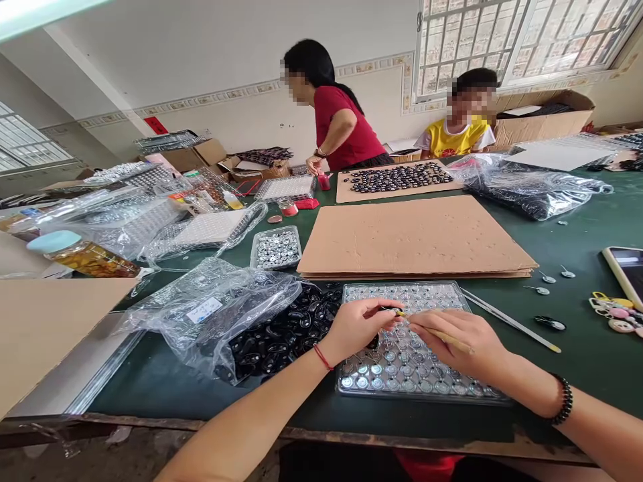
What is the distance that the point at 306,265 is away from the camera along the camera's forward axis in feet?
1.42

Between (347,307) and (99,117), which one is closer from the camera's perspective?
(347,307)

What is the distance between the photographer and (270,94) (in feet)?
5.57

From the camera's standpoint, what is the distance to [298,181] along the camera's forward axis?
822 mm

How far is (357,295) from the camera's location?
1.201 ft

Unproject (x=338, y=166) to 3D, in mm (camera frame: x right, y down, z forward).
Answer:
(81, -465, 964)

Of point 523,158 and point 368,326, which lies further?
point 523,158

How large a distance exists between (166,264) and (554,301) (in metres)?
0.83

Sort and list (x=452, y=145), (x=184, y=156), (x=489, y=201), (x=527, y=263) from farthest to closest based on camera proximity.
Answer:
(x=184, y=156) > (x=452, y=145) > (x=489, y=201) > (x=527, y=263)

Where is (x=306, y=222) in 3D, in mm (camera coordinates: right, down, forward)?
(-48, -79, 693)

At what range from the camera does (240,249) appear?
1.948ft

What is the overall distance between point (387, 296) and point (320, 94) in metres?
0.96

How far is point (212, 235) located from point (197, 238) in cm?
4.1

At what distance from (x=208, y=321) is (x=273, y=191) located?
23.87 inches

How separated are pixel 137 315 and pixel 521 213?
33.79 inches

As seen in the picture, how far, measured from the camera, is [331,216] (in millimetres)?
564

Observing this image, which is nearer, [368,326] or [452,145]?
[368,326]

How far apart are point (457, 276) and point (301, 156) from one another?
2.13m

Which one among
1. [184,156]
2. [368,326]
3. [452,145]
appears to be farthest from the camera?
[184,156]

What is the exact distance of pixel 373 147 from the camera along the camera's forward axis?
35.61 inches

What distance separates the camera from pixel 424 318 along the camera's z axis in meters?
0.21

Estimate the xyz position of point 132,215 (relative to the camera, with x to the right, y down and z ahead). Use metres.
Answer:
(-0.556, -0.101, 0.667)

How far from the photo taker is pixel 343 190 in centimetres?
74.2
